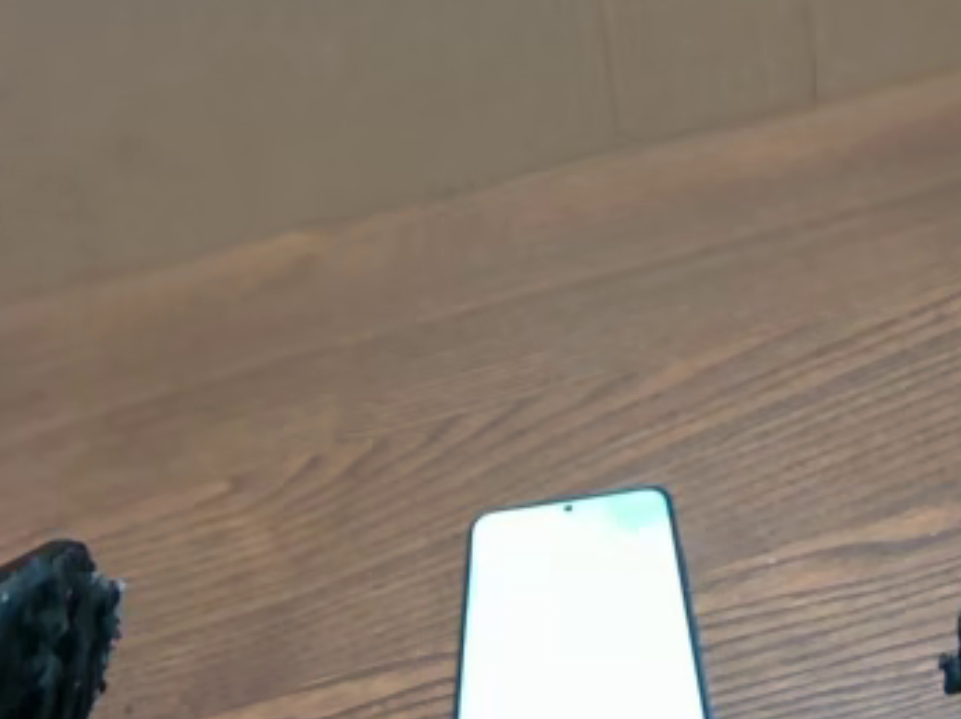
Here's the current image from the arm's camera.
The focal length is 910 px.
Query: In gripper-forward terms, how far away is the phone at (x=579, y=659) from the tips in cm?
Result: About 12 cm.
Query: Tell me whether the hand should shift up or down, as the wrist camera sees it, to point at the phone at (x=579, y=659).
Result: Down.
